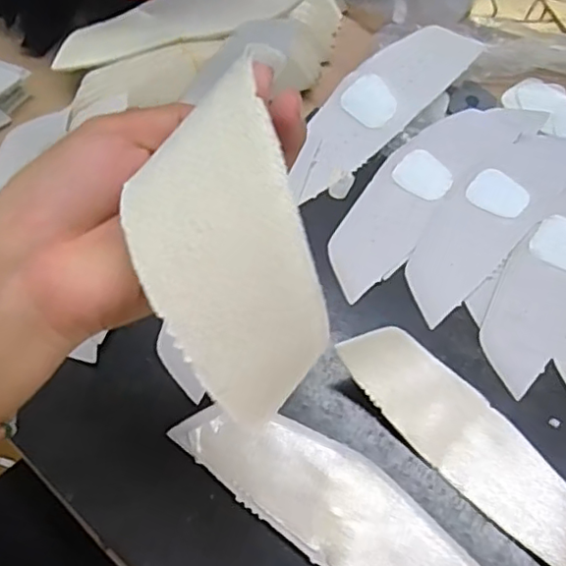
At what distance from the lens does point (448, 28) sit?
0.480 meters

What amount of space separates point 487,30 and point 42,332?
16.43 inches

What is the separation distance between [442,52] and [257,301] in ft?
1.161

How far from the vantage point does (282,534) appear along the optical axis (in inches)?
13.12

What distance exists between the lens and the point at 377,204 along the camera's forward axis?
419mm

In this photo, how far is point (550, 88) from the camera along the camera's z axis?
483mm

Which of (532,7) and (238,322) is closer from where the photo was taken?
(238,322)

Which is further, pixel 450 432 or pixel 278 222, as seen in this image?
pixel 450 432

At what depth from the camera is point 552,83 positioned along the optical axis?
1.602ft

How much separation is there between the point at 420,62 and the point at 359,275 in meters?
0.174

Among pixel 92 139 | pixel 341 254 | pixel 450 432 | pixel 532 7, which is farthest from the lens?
pixel 532 7

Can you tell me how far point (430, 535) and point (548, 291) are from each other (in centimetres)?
16.8

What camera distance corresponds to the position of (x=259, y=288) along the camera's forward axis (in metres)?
0.177

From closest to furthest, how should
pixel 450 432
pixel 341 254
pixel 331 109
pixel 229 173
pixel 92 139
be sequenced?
pixel 229 173 < pixel 92 139 < pixel 450 432 < pixel 341 254 < pixel 331 109

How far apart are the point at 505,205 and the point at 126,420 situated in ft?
0.918

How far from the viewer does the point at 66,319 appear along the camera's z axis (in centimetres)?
20.7

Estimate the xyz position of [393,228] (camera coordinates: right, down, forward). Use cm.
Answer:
(7.5, -3.7, 41.1)

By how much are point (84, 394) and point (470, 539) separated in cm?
23.8

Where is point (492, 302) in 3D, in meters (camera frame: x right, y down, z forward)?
(0.134, 0.012, 0.387)

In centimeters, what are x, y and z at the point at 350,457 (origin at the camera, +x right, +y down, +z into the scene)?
(3.8, 9.9, 34.6)

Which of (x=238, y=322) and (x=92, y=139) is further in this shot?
(x=92, y=139)

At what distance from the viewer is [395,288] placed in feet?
1.296

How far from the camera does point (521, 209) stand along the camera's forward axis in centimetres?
40.4
